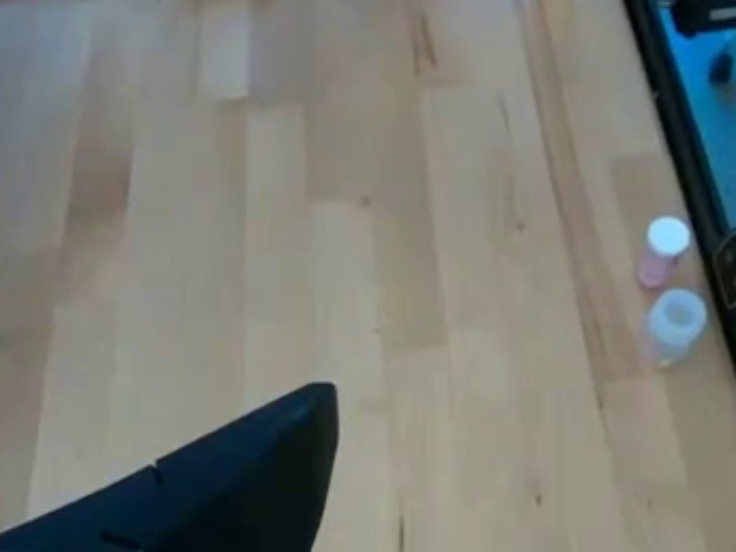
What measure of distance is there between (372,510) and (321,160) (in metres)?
0.276

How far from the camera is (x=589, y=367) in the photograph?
0.450 meters

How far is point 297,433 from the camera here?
9.2cm

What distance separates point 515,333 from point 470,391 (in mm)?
52

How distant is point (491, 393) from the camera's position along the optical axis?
0.456m

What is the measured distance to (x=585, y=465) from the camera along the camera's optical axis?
422 millimetres

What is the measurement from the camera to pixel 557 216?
0.507 m

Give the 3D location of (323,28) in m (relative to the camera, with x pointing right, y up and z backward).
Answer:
(-0.036, 0.218, -0.632)

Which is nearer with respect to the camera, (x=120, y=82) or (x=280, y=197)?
(x=280, y=197)

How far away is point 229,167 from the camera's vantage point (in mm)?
579

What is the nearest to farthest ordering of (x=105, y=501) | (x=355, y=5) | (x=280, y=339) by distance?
(x=105, y=501)
(x=280, y=339)
(x=355, y=5)

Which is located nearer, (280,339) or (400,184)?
(280,339)

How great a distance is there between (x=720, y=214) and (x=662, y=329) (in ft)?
0.458

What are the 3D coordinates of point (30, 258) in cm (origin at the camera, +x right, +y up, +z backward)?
(-24.9, 1.2, -57.1)

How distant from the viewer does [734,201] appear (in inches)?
53.51

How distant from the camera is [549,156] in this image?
532 mm

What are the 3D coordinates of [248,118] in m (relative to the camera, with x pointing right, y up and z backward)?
(-0.094, 0.130, -0.599)

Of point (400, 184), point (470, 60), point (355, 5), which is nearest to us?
point (400, 184)

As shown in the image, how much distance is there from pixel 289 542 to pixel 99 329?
1.565 feet

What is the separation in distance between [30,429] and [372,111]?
13.41 inches

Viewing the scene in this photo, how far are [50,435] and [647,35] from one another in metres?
0.554

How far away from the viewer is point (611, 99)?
21.58 inches

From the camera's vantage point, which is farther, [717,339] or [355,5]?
[355,5]
